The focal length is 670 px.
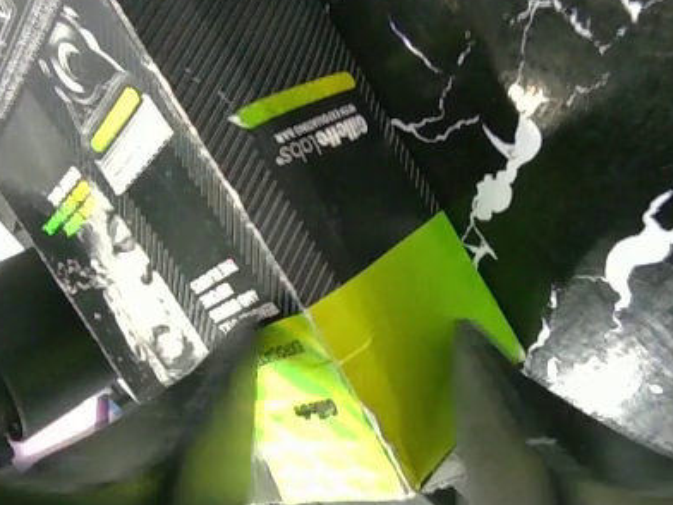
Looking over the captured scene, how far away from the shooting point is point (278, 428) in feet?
0.501

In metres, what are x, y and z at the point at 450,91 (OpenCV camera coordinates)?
(0.025, -0.036, 0.148)

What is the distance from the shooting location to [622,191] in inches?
5.22

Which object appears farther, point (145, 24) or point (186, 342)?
point (186, 342)

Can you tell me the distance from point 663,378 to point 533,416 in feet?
0.244

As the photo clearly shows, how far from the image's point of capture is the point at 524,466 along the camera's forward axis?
0.223 feet

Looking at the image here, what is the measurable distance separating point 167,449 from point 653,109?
0.102m

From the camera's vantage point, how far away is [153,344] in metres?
0.178

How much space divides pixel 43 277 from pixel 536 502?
21.9cm

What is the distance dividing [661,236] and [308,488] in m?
0.095

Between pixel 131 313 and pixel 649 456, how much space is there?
138mm

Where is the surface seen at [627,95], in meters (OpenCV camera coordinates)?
(0.055, -0.030, 0.124)

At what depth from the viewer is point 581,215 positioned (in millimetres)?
141

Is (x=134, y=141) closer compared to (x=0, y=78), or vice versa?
(x=134, y=141)

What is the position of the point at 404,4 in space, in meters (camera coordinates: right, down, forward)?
(0.015, -0.054, 0.146)

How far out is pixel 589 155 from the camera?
0.439 ft

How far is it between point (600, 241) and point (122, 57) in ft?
0.341

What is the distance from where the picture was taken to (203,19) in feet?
0.441

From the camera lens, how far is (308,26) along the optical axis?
0.151m

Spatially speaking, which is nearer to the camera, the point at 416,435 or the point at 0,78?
the point at 416,435

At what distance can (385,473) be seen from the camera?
13.5 centimetres
